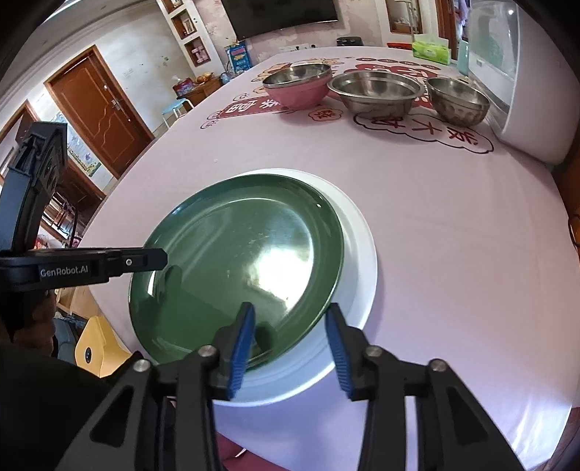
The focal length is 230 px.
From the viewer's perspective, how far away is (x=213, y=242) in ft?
0.587

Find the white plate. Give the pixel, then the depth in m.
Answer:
(356, 250), 0.160 m

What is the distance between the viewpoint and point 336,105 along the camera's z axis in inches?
13.15

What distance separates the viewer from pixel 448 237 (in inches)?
6.41

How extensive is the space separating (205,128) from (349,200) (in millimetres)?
388

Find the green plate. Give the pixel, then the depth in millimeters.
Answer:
(237, 261), 162 millimeters

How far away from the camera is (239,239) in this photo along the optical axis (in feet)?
0.566

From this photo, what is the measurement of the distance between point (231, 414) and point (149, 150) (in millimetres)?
601

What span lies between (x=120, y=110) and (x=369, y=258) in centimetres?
388.1

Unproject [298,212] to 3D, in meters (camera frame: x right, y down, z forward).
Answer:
(0.007, -0.018, 0.169)

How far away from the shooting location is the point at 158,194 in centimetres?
32.2

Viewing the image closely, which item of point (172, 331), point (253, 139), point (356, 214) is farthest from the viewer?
point (253, 139)

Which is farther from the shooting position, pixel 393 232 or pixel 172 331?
pixel 393 232

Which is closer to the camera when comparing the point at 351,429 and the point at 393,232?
the point at 351,429

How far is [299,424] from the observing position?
0.115m

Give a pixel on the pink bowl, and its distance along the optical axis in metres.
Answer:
(299,89), 0.293 metres

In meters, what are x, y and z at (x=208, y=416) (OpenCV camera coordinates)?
(-0.023, 0.050, 0.044)

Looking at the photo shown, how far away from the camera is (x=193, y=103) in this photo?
6.945 ft

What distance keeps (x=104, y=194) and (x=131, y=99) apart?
1.496 meters

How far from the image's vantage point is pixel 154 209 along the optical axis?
0.301m
